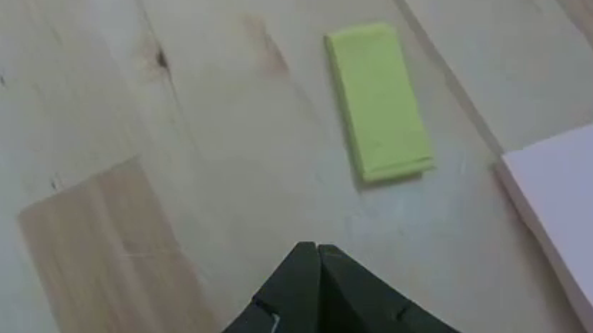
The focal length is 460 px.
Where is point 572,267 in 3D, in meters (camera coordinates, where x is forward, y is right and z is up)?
(0.120, 0.070, -0.026)

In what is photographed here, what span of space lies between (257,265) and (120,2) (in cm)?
9.3

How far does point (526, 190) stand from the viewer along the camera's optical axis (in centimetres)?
12.8

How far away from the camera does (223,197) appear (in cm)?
13.0

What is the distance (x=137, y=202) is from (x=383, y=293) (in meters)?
0.079

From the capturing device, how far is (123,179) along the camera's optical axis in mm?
130

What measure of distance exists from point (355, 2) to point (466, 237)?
0.260ft

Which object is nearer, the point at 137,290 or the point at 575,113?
the point at 137,290

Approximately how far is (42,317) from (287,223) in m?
0.070

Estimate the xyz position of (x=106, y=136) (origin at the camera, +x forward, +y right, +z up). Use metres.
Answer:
(0.133, -0.056, 0.009)

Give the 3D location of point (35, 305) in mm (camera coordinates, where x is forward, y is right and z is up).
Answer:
(119, -70, -37)

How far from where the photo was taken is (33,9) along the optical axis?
144 mm

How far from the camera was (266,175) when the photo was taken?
0.434ft

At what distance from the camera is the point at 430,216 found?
131 mm

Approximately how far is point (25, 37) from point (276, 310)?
12.4 cm

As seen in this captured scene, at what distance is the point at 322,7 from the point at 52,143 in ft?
0.301

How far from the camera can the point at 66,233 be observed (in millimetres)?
125

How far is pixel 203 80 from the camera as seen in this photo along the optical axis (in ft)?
0.457

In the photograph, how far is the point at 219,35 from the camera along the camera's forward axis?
0.472 ft
